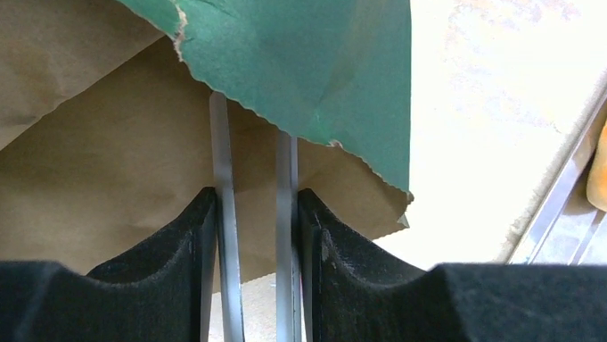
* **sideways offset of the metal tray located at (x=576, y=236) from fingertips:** 0.211m right
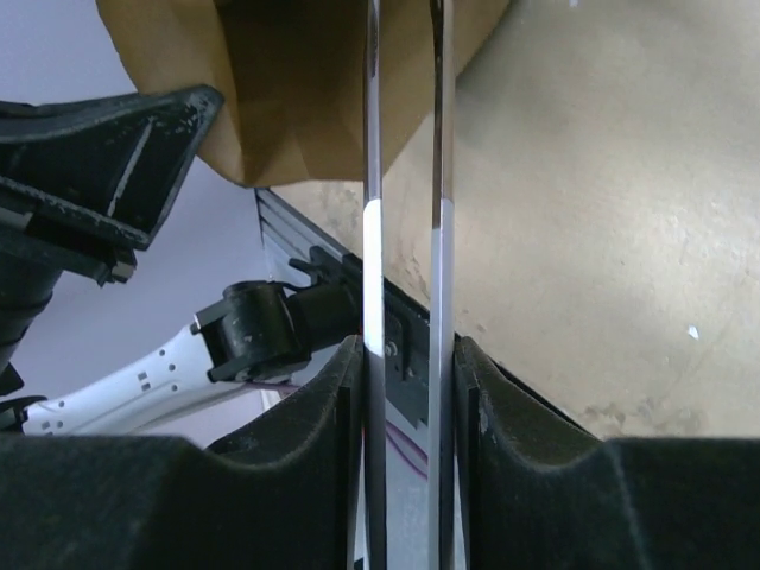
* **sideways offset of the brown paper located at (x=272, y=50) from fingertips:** 0.076m left
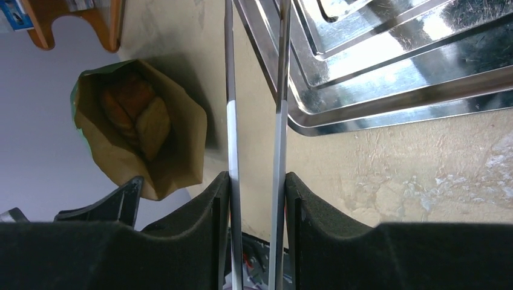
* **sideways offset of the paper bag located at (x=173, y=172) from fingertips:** 0.159m left
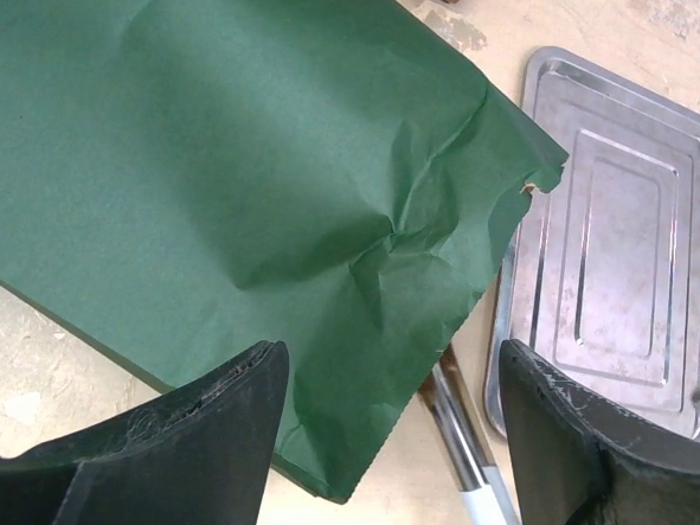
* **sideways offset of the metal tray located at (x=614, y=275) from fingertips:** 0.187m right
